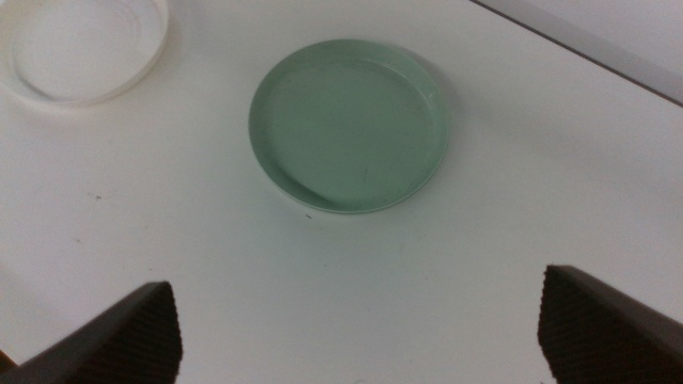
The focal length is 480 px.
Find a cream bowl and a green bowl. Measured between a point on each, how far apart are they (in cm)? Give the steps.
Cream bowl: pixel (86, 48), depth ≈ 49.8 cm
Green bowl: pixel (350, 122), depth ≈ 46.7 cm
Gap in the image plane ≈ 28.1 cm
Depth gap = 49.8 - 46.7 = 3.1 cm
Straight-line distance = √(gap in the image plane² + depth gap²) = √(28.1² + 3.1²) = 28.3 cm
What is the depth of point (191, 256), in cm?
42.4
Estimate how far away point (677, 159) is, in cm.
45.6
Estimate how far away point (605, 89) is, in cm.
48.2
